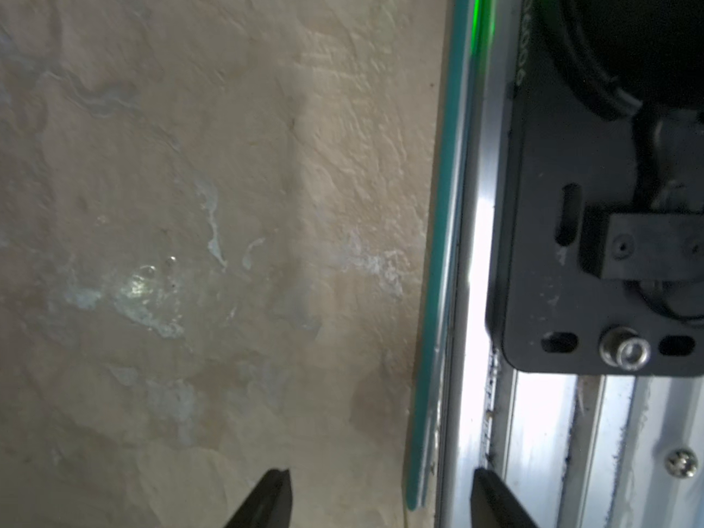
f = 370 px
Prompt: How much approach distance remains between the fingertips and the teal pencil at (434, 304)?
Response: Around 0.035 m forward.

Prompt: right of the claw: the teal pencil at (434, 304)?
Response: yes

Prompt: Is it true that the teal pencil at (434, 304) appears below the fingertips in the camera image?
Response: No.

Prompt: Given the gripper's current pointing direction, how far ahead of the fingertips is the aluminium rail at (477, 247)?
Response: 0.039 m from the fingertips.

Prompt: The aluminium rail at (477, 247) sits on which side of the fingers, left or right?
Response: Right, as far as I can tell.

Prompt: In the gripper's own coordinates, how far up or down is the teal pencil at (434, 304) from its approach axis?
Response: It's 0.032 m up in the gripper's frame.

